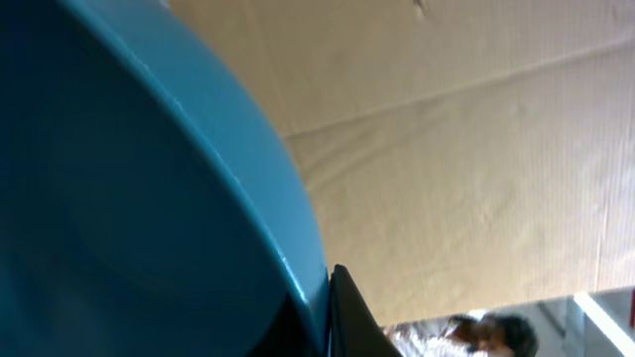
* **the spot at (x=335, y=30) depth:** 40 centimeters
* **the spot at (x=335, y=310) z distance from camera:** 7 centimeters
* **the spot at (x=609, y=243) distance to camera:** 49 centimeters
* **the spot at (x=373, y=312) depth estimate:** 59 centimeters
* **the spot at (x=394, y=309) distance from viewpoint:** 58 centimeters
